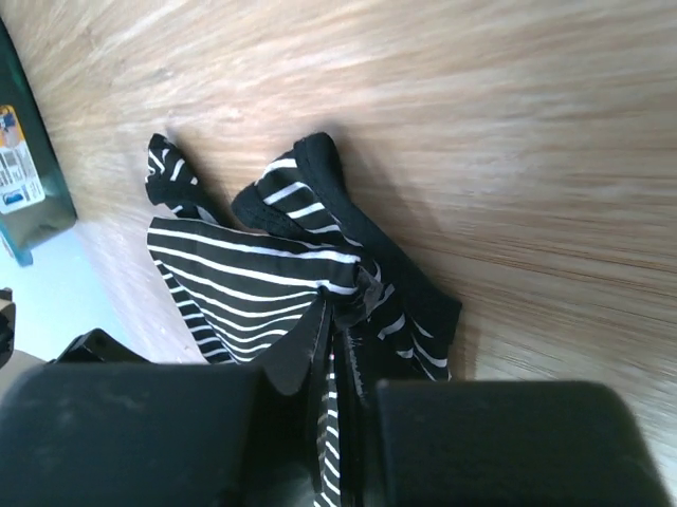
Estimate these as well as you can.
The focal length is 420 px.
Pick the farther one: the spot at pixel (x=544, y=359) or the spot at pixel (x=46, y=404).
The spot at pixel (x=544, y=359), I'd say.
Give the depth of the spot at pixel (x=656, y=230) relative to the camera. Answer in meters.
It's 0.076 m away.
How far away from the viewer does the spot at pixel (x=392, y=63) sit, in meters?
Close to 0.101 m.
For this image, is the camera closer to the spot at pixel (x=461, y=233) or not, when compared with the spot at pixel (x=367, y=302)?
yes
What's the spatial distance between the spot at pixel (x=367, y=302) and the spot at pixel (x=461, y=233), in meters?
I'd say 0.038 m.
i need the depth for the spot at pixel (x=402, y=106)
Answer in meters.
I'd estimate 0.105 m.
